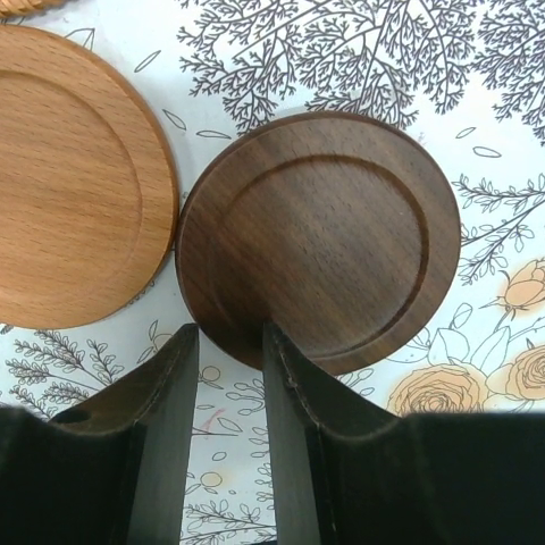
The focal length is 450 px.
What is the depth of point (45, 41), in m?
0.114
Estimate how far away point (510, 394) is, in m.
0.173
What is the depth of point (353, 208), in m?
0.134
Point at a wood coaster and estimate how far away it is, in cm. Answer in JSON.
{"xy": [320, 229], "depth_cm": 13.6}
